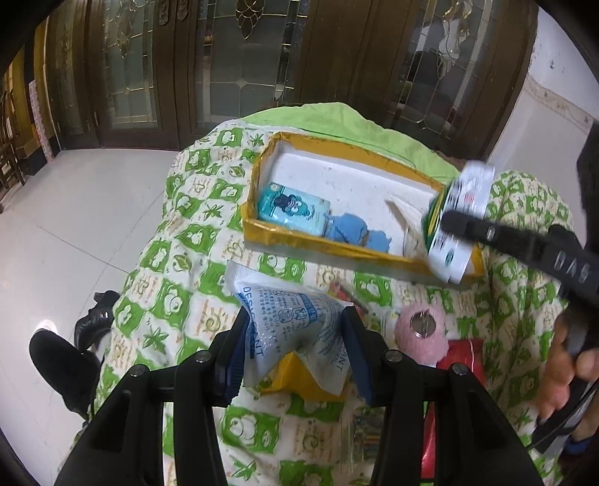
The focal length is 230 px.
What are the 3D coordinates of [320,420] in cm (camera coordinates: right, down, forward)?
(1.7, 13.4, 14.6)

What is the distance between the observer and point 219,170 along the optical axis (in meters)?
0.284

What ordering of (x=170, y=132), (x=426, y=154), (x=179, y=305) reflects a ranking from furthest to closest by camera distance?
(x=170, y=132), (x=426, y=154), (x=179, y=305)

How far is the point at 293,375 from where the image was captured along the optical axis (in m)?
0.141

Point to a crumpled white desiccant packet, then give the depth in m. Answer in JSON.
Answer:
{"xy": [288, 329], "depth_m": 0.103}

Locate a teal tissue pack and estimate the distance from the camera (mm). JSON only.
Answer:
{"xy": [292, 208], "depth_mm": 240}

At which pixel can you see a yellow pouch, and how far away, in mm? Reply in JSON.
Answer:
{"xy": [295, 378], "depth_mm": 141}

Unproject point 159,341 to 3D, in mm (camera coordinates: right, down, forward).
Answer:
(-117, 76, 157)

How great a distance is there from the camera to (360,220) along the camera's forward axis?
0.231 meters

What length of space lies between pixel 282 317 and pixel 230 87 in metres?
1.152

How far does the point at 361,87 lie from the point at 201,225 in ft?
3.025

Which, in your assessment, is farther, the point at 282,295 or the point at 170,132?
the point at 170,132

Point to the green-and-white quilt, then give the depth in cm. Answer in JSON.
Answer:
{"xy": [164, 261], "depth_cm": 20.5}

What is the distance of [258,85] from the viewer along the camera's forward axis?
2.743ft

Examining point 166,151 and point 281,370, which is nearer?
point 281,370

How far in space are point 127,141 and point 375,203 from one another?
1.626 metres

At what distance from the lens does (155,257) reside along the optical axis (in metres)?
0.213

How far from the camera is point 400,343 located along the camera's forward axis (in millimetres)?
164

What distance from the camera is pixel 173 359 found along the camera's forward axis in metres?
0.152

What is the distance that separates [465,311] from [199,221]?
13.56 inches

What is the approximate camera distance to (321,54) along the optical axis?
2.231 feet

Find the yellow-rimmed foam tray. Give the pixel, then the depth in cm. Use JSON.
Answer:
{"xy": [337, 246], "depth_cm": 19.5}
